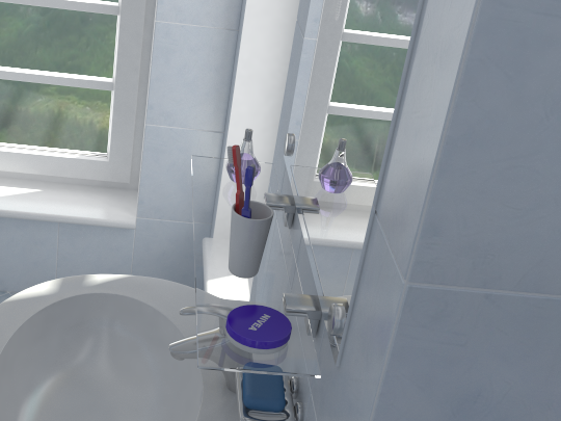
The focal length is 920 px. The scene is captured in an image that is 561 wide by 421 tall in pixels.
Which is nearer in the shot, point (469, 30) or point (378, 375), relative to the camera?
point (469, 30)

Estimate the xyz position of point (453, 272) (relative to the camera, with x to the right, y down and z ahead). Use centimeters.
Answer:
(16, 6, 89)

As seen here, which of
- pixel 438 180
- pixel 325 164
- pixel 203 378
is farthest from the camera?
pixel 203 378

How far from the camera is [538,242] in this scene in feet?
2.89

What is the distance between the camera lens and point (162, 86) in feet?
9.31

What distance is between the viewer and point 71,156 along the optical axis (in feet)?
10.2

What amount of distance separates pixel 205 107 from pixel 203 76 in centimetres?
10

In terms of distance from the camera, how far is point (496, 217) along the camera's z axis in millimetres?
864

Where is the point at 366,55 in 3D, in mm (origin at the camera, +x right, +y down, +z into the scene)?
(102, -185, 1110)

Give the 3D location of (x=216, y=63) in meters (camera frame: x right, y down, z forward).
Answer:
(-0.20, -0.45, 2.82)

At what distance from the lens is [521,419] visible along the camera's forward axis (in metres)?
0.98

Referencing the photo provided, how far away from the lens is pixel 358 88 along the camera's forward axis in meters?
1.13

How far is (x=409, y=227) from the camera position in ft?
2.91

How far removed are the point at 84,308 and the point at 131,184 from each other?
155 centimetres

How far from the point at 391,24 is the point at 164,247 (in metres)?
2.17

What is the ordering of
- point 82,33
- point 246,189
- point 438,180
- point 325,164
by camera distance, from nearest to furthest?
point 438,180 < point 246,189 < point 325,164 < point 82,33

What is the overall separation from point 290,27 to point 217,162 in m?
1.16

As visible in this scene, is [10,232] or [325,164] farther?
[10,232]

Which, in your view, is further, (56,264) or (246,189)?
(56,264)

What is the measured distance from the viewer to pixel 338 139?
1.22 m

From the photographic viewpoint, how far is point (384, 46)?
3.37 feet

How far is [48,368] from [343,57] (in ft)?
2.60

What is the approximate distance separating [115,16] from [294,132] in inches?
60.9
